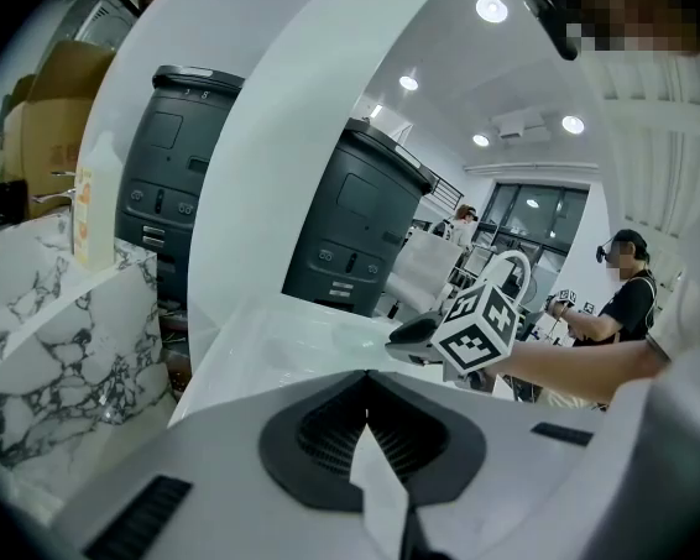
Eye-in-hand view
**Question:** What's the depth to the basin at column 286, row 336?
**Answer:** 32.6 centimeters

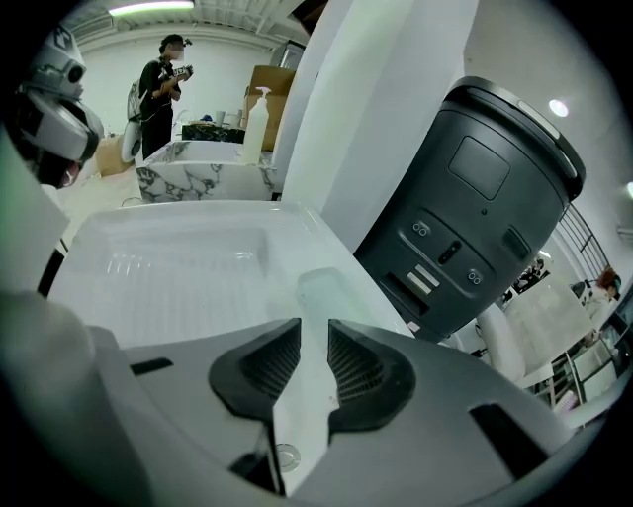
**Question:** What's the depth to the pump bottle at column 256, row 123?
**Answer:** 40.8 centimeters

